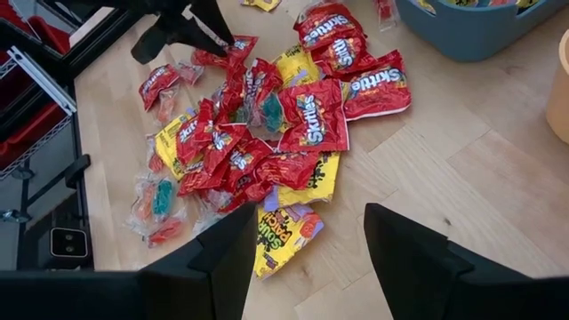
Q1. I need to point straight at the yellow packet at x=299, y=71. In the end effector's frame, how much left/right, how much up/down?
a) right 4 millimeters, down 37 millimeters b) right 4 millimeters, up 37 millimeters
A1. b

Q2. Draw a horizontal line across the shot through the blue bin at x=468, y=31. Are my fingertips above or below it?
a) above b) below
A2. b

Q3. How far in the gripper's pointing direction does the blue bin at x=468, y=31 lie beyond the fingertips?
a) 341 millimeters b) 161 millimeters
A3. b

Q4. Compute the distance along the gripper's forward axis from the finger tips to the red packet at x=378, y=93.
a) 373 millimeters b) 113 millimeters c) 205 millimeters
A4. c

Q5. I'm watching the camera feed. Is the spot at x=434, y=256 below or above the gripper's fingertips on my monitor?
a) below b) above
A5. a

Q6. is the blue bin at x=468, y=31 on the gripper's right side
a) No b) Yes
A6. b

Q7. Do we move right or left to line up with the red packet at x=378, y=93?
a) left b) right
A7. b

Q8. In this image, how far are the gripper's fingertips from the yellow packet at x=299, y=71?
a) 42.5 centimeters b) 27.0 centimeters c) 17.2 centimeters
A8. b

